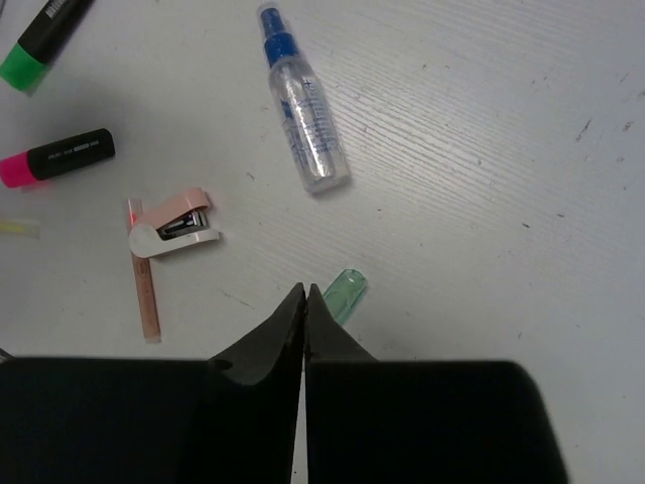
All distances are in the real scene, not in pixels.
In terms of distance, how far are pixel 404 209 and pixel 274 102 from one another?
118 millimetres

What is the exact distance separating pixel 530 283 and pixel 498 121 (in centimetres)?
11.0

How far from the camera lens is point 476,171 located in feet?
0.869

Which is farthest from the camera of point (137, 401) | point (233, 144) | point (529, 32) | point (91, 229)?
point (91, 229)

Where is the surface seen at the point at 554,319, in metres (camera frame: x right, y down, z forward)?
(0.153, 0.047, 0.259)

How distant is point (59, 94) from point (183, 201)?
164 mm

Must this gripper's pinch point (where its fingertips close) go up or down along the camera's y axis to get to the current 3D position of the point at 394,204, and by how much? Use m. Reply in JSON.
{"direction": "up", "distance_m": 0.047}

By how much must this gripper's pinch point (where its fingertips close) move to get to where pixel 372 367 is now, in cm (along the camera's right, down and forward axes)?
(1.1, -0.6, -11.6)

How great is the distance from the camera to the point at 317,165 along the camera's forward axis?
26.1 centimetres

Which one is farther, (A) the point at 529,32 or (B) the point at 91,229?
(B) the point at 91,229

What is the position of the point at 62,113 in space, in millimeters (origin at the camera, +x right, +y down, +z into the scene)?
(-223, -116, 336)

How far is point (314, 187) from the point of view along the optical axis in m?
0.271

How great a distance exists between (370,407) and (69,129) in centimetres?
39.3

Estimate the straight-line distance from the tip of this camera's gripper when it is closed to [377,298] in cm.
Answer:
14.3

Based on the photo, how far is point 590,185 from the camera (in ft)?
0.821

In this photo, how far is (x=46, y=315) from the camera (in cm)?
35.1

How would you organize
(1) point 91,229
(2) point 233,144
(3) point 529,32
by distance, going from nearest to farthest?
(3) point 529,32 < (2) point 233,144 < (1) point 91,229

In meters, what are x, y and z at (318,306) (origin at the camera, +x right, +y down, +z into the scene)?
(-0.001, 0.018, 0.120)

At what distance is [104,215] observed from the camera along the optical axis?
33.1cm

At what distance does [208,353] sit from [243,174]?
0.145 m

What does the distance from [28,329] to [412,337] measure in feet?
1.120

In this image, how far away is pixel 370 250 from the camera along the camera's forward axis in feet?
0.929

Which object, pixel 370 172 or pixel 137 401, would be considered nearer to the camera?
pixel 137 401

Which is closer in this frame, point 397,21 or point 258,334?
point 258,334

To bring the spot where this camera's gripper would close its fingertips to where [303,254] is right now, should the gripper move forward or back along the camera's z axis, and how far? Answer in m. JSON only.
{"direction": "forward", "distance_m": 0.145}

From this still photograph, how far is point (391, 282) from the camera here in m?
0.281

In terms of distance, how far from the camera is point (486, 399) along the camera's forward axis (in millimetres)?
32
